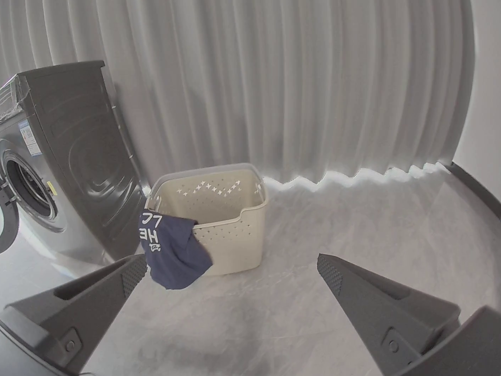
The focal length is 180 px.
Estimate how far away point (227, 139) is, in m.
0.961
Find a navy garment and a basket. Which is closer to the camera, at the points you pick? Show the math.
Navy garment: at (176, 259), depth ≈ 47.7 cm
Basket: at (225, 198), depth ≈ 75.9 cm
Compare the depths: 47.7 < 75.9
Closer: navy garment
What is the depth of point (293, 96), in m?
0.811
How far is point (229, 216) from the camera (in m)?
0.808
